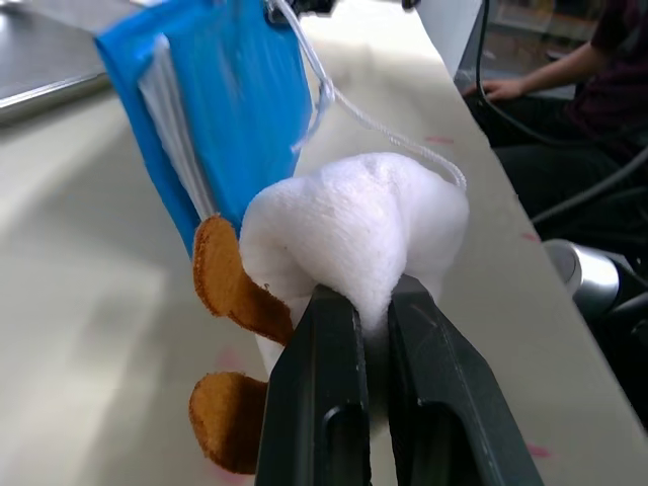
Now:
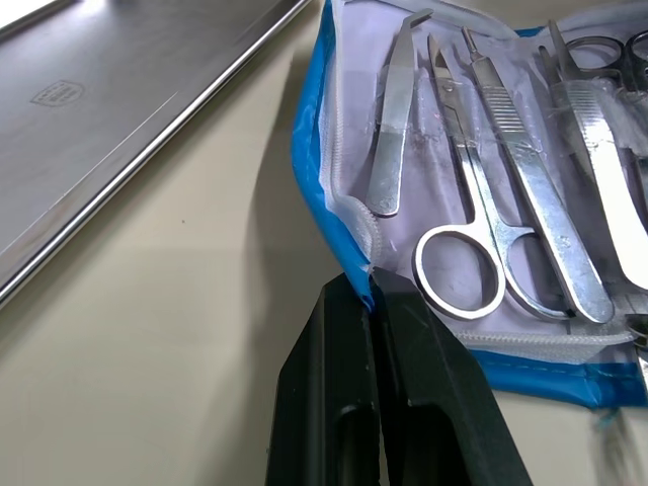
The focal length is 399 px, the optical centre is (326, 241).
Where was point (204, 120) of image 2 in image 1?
[42, 116]
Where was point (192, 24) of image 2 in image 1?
[71, 55]
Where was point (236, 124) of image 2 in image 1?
[68, 123]
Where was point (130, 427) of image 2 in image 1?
out of view
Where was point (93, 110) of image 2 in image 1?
out of view
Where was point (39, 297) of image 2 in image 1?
out of view
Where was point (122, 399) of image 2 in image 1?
out of view
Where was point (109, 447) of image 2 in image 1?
out of view
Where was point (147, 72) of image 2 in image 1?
[12, 77]
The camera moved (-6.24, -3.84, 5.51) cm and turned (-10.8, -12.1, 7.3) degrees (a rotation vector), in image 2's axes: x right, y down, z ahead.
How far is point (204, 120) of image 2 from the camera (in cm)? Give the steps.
In image 1: (42, 116)
Lens distortion: small
Corrected for the turn = (42, 116) rotated by (10.8, 12.1, -7.3) degrees = (123, 80)
Disparity in x = 123 − 204 = -81 px
Pixels from centre = 123 − 326 = -203 px
Depth = (focal length × move right − pixels from centre × move ahead) / disparity = (399 × (-6.24) − (-203) × 5.51) / (-81) = (-2489.76 − (-1118.53)) / (-81) = -1371.23 / (-81) = 16.9 cm
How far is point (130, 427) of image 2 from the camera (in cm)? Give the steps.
In image 1: out of view, so can't triangulate
Estimated depth ≈ 8.9 cm
